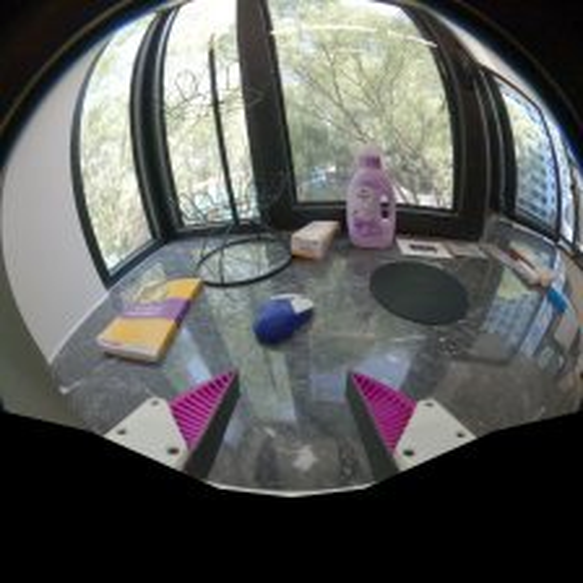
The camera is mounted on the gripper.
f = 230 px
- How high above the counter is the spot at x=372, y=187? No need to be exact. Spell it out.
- one hundred sixty-three millimetres
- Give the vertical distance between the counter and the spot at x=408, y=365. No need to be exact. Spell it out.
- zero millimetres
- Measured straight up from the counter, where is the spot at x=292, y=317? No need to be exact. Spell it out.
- twenty-seven millimetres
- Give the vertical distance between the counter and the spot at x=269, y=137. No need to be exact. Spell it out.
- three hundred thirteen millimetres
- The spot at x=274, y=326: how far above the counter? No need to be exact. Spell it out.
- twenty-three millimetres
